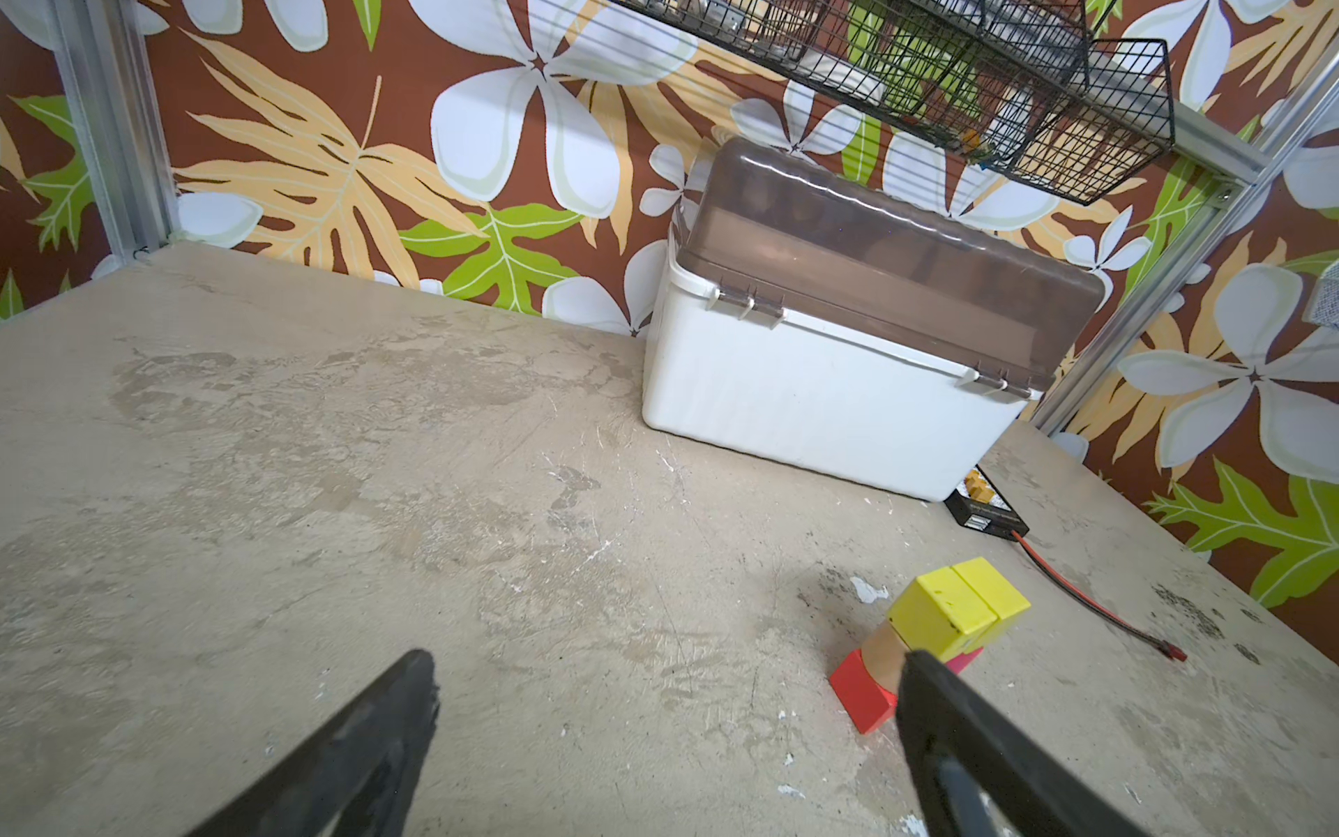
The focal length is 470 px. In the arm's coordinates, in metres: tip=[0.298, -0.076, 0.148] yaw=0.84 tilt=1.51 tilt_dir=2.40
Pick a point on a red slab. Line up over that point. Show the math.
Red slab: pixel (858, 689)
Spot straight below the gripper: below the picture
Error right in the picture ≈ 0.147 m
Error up in the picture ≈ 0.092 m
Picture right, in the arm's axes = (cos(yaw), sin(yaw)) = (cos(0.84), sin(0.84)) = (0.667, 0.745)
Picture up, in the arm's axes = (-sin(yaw), cos(yaw)) = (-0.745, 0.667)
Move = error right × picture right + error up × picture up = 0.147 × (0.667, 0.745) + 0.092 × (-0.745, 0.667) = (0.030, 0.171) m
New position = tip + move = (0.298, -0.076) + (0.030, 0.171) = (0.328, 0.095) m
Length of the move = √(0.030² + 0.171²) = 0.174 m
Lined up before moving (within 0.02 m)? 0.174 ≥ 0.02, so no
